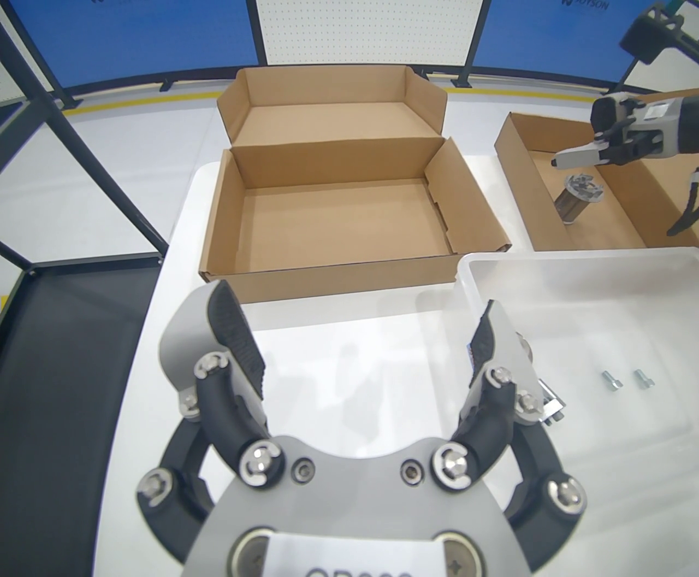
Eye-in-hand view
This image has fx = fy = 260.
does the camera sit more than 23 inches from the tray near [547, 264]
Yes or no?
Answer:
No.
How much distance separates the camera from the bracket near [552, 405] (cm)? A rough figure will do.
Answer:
Depth: 24 centimetres.
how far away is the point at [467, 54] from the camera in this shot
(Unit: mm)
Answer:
1589 millimetres, roughly.
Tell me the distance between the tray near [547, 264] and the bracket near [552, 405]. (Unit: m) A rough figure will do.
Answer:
0.14 metres
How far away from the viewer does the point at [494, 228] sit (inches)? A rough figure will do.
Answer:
Depth: 11 inches.
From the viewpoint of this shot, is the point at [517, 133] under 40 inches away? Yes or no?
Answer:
Yes.
